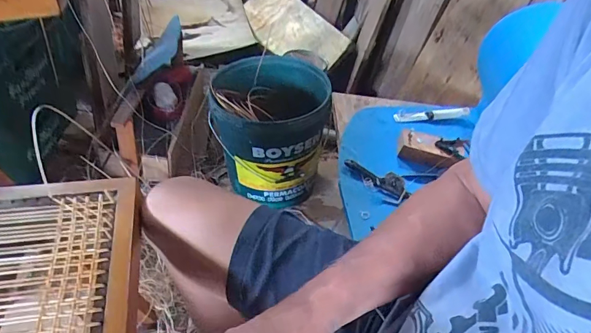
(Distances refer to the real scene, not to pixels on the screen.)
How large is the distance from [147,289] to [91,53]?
59.3 centimetres

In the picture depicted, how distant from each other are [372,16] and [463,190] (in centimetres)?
120.2

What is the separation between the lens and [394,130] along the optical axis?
0.941 metres

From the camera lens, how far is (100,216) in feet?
1.645

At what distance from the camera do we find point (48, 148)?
115.1cm

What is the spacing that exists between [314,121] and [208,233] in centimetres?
51.5

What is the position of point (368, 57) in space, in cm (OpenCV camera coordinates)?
(26.0, -38.9, 146.7)

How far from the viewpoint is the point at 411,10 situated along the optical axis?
1.334 m

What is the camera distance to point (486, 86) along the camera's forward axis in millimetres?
931

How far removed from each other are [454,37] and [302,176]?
23.31 inches

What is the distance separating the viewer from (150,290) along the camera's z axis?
88.7cm

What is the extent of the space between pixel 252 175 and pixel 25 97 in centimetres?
64.7

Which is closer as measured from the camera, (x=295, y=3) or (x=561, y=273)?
(x=561, y=273)

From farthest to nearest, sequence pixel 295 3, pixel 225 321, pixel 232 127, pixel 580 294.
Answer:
1. pixel 295 3
2. pixel 232 127
3. pixel 225 321
4. pixel 580 294

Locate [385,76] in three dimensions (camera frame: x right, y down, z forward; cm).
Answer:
(31.9, -31.8, 145.7)

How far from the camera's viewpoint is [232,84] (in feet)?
3.611

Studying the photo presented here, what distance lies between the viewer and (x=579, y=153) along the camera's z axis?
21.7 centimetres

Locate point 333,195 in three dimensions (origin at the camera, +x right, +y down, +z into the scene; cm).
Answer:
(10.8, 8.4, 117.3)

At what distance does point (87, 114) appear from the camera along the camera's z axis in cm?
140.4

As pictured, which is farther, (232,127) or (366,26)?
(366,26)

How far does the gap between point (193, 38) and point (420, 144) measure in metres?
1.621

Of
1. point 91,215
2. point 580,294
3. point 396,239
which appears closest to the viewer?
point 580,294
